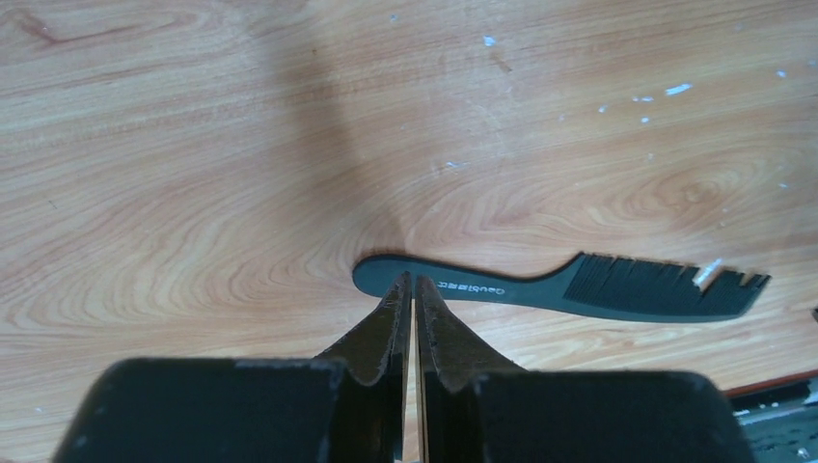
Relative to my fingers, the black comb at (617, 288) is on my right.
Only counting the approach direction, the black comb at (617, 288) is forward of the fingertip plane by 2.2cm.
